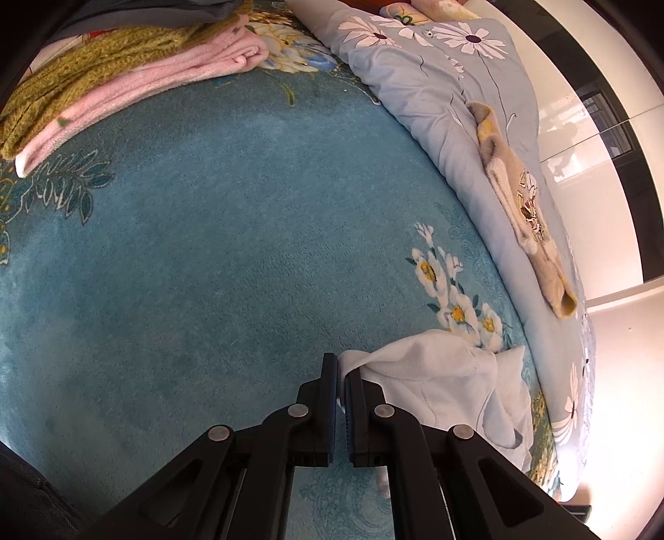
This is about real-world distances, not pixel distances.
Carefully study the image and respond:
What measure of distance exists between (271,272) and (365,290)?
0.271ft

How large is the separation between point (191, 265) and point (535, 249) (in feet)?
1.50

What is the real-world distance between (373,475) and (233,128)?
0.33 metres

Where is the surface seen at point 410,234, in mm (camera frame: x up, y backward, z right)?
(63, -268, 82)

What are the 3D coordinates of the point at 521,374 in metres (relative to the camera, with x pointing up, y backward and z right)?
(-0.144, -0.341, 0.323)

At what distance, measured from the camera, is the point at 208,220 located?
0.530 ft

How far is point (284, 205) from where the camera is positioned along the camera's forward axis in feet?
0.64

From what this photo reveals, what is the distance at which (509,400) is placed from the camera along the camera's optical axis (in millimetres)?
269

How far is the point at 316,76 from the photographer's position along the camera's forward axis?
26.7 centimetres

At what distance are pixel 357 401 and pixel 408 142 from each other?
0.36 meters

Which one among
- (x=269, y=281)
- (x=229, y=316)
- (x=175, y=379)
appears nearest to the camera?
(x=175, y=379)

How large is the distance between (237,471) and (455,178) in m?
0.40

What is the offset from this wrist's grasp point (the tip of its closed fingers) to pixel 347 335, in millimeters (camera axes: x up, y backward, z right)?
(0, -67, 8)

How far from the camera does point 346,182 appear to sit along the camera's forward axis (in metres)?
0.24

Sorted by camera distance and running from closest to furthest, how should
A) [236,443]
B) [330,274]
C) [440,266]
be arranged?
[236,443]
[330,274]
[440,266]

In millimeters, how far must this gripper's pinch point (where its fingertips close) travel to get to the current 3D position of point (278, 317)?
61

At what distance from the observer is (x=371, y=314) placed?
8.47 inches

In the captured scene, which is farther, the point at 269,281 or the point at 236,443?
the point at 269,281

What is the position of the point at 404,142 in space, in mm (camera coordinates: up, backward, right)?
(216, -313, 97)

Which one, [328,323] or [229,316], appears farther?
[328,323]

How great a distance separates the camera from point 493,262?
355mm

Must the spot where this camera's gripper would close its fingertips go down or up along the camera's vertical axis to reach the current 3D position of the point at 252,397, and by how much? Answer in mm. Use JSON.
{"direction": "down", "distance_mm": 34}

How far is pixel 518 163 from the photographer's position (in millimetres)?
352

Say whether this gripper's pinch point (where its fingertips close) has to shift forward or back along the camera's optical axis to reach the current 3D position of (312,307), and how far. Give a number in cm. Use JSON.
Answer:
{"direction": "forward", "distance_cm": 5.8}

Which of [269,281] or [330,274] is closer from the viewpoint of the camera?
[269,281]

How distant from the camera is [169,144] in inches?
6.00

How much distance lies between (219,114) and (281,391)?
25.0 centimetres
